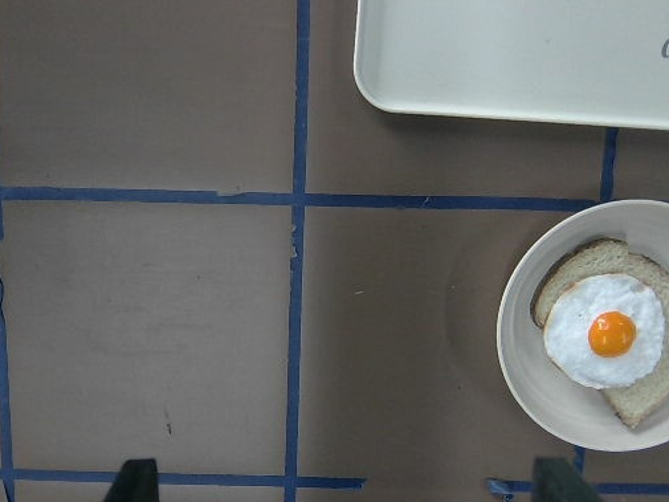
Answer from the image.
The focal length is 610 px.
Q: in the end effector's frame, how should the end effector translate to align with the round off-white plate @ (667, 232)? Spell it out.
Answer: Twenty-seven centimetres right; four centimetres up
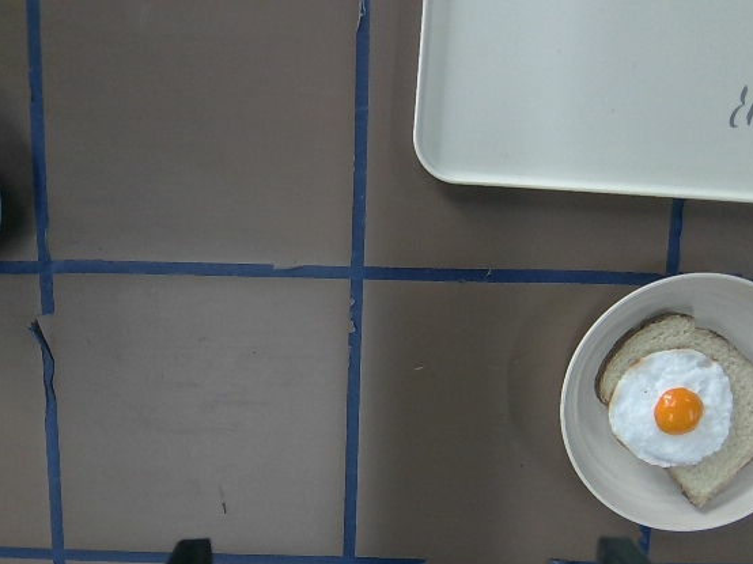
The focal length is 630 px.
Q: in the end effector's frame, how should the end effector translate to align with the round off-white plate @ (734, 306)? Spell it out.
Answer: Twenty-seven centimetres right; four centimetres up
